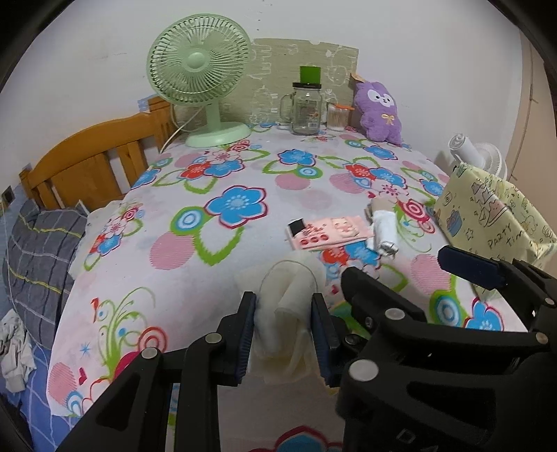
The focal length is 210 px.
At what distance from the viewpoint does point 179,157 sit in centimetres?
40.7

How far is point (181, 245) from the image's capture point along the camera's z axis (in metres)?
0.221

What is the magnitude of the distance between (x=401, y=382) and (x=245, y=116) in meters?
0.687

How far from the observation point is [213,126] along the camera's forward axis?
46.3cm

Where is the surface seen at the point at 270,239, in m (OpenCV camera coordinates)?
(-0.011, -0.004, 0.230)

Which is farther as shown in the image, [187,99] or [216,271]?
[187,99]

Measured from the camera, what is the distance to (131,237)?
0.230 metres

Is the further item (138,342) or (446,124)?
(446,124)

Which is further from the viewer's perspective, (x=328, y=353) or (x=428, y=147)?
(x=428, y=147)

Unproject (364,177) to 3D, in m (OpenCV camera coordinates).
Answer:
(0.143, -0.112, 0.335)

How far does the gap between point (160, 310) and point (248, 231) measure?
0.127 meters

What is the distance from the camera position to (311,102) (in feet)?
1.424

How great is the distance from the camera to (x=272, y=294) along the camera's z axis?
0.110m

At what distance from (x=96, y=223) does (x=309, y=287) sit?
566 mm

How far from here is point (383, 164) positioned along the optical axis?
0.385 metres

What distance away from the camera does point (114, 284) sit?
0.587ft

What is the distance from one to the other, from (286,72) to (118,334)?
688mm

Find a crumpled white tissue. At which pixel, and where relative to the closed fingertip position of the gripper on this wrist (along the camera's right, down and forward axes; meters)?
(285, 306), offset (0.003, -0.005, -0.034)
